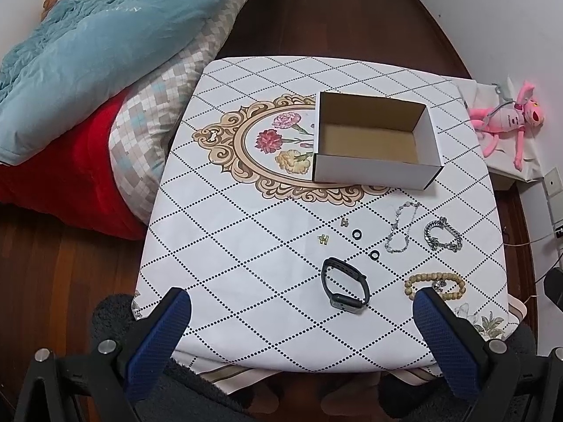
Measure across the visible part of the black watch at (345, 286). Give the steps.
Actual size ≈ 6.8 cm
Edge pixels: (321, 277), (370, 295)
Size in pixels = √((370 − 321)² + (295 − 277)²) = 52 px
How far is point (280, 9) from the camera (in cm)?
139.0
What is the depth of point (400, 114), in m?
0.398
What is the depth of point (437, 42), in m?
1.304
